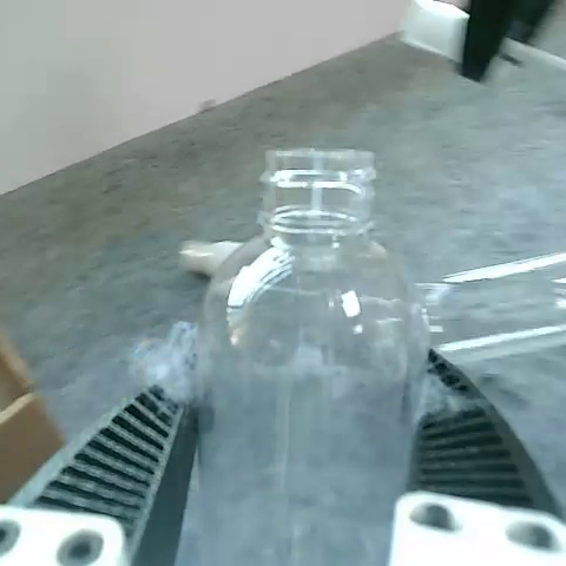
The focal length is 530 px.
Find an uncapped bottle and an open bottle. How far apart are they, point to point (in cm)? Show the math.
Uncapped bottle: at (305, 353), depth ≈ 10.1 cm
Open bottle: at (311, 305), depth ≈ 10.2 cm
Difference in the image plane ≈ 0.9 cm
Depth difference = 10.2 − 10.1 = 0.1 cm
Straight-line distance = √(difference in the image plane² + depth difference²) = √(0.9² + 0.1²) = 0.9 cm
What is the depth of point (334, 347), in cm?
10.1
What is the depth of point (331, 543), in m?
0.11
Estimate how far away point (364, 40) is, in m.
0.52
